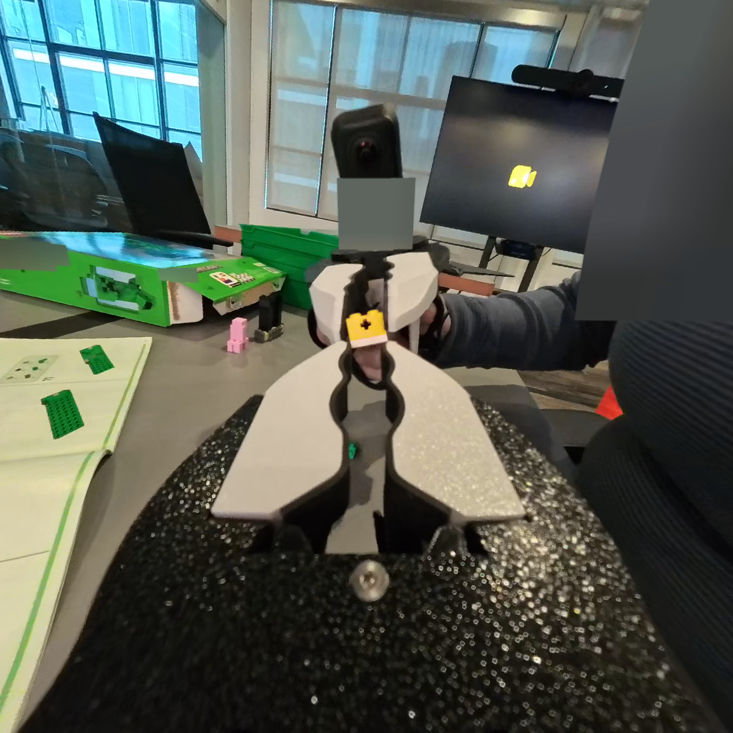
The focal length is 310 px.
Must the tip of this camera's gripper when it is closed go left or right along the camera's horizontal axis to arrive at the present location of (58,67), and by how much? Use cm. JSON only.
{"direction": "left", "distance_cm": 379.6}

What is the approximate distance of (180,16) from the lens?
11.390 ft

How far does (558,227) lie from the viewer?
2475 millimetres

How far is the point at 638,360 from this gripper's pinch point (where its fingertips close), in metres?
0.168

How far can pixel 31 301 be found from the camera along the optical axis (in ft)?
1.362

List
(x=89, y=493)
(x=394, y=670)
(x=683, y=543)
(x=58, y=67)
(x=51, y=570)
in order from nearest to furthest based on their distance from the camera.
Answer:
1. (x=394, y=670)
2. (x=51, y=570)
3. (x=683, y=543)
4. (x=89, y=493)
5. (x=58, y=67)

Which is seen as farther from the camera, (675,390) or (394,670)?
(675,390)

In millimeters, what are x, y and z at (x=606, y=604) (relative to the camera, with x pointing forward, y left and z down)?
(51, -40, 39)

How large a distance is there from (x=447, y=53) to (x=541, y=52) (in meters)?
0.937

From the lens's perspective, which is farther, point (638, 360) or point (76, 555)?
point (638, 360)

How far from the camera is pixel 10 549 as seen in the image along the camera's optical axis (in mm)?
144

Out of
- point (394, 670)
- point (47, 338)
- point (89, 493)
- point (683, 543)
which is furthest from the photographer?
point (47, 338)

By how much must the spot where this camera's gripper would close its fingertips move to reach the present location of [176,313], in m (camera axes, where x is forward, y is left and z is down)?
(0.265, 0.252, -0.062)

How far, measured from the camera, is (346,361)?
11.4 centimetres

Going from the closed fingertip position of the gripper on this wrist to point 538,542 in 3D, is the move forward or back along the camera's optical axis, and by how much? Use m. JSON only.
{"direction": "back", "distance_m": 0.085}

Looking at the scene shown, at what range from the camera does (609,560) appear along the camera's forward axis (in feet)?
0.185

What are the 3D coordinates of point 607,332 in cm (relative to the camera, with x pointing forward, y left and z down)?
(30.9, -24.2, -3.4)

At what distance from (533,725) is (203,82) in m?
4.944

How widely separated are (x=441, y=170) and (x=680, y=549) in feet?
9.435

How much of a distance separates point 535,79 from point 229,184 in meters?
3.300

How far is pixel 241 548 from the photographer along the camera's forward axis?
0.188ft

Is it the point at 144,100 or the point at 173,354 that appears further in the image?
the point at 144,100

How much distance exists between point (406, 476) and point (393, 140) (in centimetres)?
21.5

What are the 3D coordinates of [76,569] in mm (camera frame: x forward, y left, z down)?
(149, 141, 99)

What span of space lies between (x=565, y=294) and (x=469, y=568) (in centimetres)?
35.5

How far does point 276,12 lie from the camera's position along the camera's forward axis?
3.365 m

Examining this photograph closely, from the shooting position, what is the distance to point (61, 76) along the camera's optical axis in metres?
3.837
